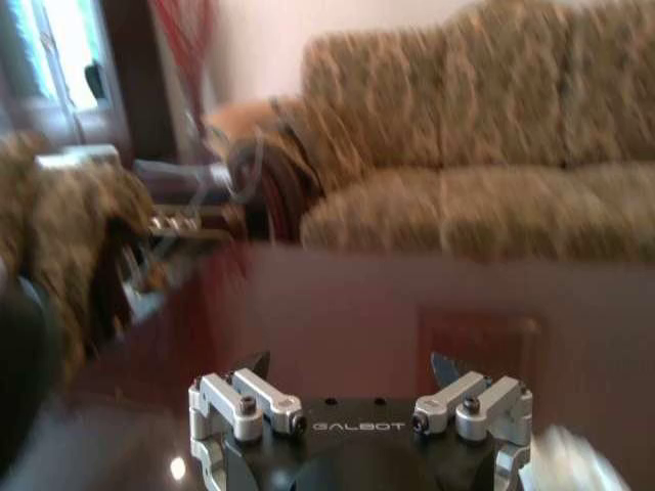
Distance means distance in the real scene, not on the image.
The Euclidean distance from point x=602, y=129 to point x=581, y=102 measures 12.2 cm.
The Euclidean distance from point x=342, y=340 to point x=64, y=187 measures 97.6 cm.
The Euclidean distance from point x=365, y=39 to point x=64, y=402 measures 167.0 cm.
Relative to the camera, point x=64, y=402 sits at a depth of 51.7 cm.
